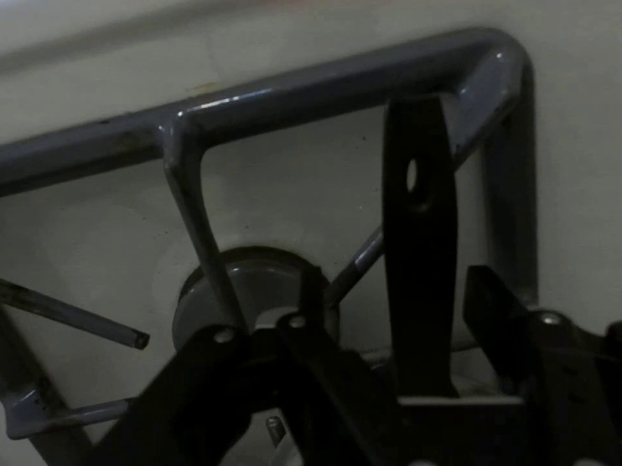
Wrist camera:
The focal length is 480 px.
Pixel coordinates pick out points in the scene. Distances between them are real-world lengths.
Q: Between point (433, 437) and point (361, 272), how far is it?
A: 0.120 m.
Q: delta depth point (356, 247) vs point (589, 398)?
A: 0.141 m.
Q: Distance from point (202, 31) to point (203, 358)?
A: 0.122 m.
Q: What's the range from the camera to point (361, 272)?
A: 0.197 m.
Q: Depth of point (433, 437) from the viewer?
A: 0.078 m.
